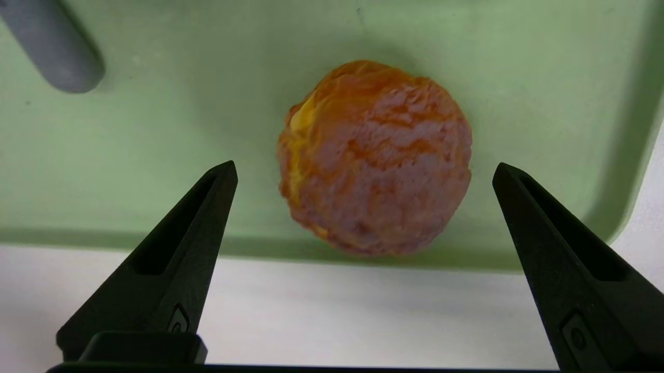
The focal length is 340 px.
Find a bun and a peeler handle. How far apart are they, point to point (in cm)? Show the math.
Bun: at (376, 156), depth ≈ 10.7 cm
Peeler handle: at (51, 51), depth ≈ 14.4 cm
Gap in the image plane ≈ 14.5 cm
Depth gap = 14.4 - 10.7 = 3.7 cm
Distance = √(gap in the image plane² + depth gap²) = √(14.5² + 3.7²) = 15.0 cm
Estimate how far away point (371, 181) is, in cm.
11.3
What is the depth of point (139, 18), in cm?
15.2
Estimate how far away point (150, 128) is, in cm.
17.4
